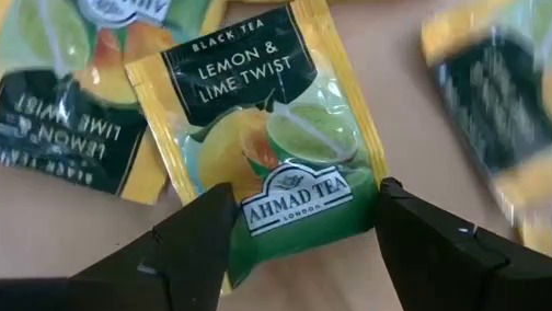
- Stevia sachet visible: no
